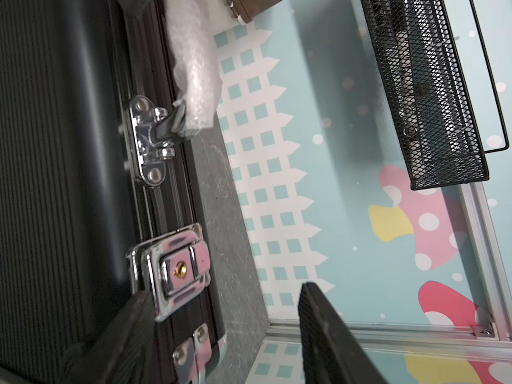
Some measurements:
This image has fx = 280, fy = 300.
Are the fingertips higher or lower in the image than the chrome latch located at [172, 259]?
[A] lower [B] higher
[A] lower
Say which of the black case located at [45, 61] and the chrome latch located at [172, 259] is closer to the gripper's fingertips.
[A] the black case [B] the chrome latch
[B] the chrome latch
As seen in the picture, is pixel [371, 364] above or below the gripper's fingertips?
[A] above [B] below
[B] below
